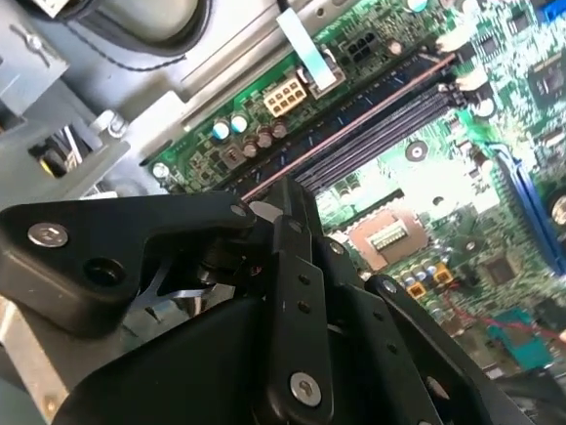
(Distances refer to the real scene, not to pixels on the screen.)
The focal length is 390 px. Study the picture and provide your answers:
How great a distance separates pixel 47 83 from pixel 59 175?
0.179 feet

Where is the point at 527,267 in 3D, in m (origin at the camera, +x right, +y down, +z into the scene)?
(0.157, 0.035, 0.248)

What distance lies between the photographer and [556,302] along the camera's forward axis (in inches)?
10.25

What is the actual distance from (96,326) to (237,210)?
5.4 centimetres

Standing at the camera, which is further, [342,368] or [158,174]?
[158,174]

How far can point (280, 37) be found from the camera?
0.621 feet

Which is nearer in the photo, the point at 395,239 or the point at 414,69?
the point at 414,69

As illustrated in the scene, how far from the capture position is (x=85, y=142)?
0.672 ft

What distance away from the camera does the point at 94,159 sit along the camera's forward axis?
17.7cm

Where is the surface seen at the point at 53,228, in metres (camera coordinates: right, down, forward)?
(-0.043, 0.003, 0.071)

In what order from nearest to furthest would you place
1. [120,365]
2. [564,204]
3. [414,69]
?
[120,365], [414,69], [564,204]

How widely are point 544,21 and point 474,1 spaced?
0.036 m

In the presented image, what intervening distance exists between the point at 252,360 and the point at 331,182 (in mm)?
149

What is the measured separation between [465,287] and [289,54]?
18.6 centimetres

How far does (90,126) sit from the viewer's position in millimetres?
190

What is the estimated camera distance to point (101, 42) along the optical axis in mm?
190

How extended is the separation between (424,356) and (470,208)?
0.502ft

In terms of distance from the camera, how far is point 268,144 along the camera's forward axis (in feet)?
0.626

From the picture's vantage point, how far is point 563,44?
0.184m

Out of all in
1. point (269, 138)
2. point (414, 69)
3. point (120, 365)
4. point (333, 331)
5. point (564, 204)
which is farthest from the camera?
point (564, 204)

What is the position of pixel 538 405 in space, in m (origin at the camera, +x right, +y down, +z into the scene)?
(0.138, 0.104, 0.208)

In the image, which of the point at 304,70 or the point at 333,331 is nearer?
the point at 333,331

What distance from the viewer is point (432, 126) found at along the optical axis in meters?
0.202
